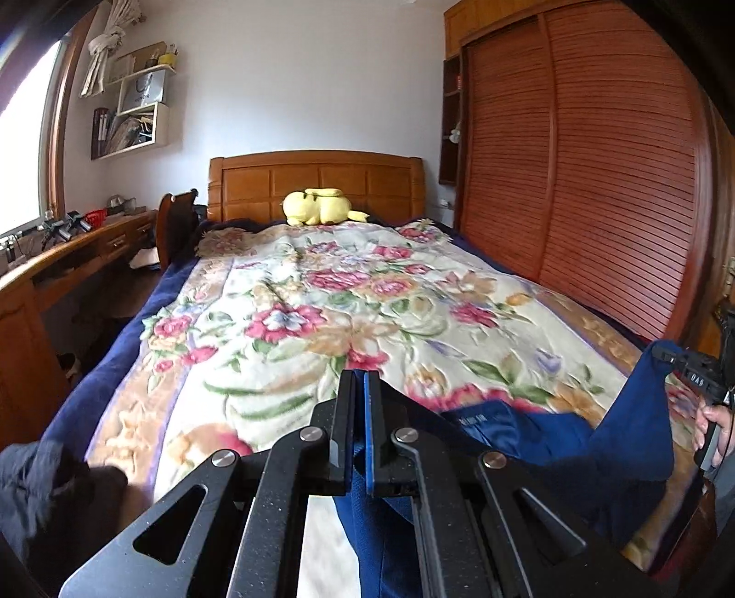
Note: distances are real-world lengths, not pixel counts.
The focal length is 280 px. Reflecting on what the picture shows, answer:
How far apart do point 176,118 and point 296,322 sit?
5.055 feet

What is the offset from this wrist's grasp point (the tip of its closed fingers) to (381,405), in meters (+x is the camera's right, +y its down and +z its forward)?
(0.008, -0.001, -0.034)

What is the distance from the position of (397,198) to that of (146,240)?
148.4 cm

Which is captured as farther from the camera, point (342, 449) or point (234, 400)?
point (234, 400)

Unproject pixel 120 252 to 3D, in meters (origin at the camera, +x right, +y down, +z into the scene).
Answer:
(-1.120, -0.271, 0.952)

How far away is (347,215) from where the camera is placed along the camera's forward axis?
1.382 m

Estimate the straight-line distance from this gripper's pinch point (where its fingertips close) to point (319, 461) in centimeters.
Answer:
6.0

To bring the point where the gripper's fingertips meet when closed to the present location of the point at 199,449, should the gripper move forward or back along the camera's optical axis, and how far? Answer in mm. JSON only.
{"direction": "forward", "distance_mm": 170}

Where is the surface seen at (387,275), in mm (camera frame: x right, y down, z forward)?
(90, -115, 914)

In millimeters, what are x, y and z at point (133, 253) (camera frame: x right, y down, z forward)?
(-1134, -287, 1069)

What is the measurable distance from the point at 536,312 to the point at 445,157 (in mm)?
1346

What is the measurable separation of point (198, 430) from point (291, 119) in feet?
5.280

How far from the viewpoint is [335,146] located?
1.452 metres

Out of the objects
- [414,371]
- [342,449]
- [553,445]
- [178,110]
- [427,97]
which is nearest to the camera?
[342,449]

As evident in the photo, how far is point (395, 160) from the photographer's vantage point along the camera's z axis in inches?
60.67

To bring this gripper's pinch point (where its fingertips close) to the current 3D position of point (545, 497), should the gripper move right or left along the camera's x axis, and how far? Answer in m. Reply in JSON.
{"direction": "right", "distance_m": 0.047}

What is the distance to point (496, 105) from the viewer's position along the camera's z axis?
965mm

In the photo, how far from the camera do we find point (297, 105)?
1.289m

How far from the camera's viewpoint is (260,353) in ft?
1.675

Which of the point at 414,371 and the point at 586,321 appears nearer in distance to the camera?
the point at 414,371

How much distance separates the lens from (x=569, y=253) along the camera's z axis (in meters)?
0.800

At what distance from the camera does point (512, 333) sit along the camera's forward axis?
1.930ft

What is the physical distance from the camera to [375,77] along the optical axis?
129.0 cm

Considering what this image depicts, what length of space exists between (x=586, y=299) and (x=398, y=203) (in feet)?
3.954

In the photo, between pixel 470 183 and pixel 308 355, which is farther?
pixel 470 183

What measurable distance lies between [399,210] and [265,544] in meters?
1.751

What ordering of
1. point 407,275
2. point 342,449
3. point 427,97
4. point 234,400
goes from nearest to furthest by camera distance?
1. point 342,449
2. point 234,400
3. point 407,275
4. point 427,97
